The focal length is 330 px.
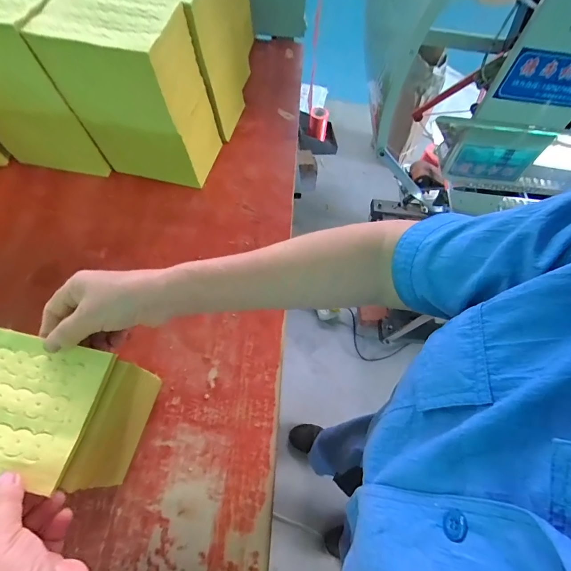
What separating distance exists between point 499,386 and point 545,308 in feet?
0.181

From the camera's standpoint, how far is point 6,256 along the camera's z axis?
512mm

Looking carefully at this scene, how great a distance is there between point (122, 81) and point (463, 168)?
1019mm

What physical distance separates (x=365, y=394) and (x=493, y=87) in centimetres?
114.6

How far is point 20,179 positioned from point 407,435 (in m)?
0.697

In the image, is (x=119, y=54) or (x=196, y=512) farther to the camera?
(x=119, y=54)

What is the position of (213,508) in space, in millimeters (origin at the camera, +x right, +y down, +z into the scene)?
(-81, 254, 371)

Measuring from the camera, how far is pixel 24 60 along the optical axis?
0.448 m

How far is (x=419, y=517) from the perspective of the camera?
206 millimetres

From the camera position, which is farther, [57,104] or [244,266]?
[57,104]

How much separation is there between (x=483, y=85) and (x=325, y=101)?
1.387 m

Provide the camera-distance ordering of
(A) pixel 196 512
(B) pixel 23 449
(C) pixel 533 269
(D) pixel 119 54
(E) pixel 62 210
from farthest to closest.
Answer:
(E) pixel 62 210 > (D) pixel 119 54 > (A) pixel 196 512 > (B) pixel 23 449 > (C) pixel 533 269

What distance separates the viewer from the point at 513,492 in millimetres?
177

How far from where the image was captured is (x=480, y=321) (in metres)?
0.222

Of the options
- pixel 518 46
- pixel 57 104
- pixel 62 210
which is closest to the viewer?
pixel 57 104

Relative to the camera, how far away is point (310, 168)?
5.357ft

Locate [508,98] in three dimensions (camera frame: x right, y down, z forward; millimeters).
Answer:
(607, -506, 893)

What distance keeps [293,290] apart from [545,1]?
0.931 m

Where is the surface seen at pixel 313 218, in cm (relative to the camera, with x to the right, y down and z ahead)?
(14.4, -32.8, 164.0)

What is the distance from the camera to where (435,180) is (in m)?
1.107

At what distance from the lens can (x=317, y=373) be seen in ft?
4.634

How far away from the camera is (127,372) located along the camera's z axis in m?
0.344
